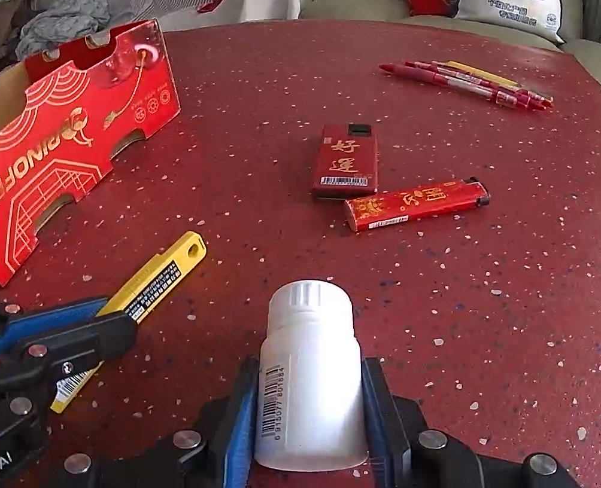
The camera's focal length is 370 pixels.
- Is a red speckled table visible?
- Yes
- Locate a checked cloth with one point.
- There isn't a checked cloth in this view.
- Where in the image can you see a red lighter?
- (418, 204)
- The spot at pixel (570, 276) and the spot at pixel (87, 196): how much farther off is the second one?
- 8.0 centimetres behind.
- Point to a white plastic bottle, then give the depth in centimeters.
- (310, 375), 9.4 centimetres
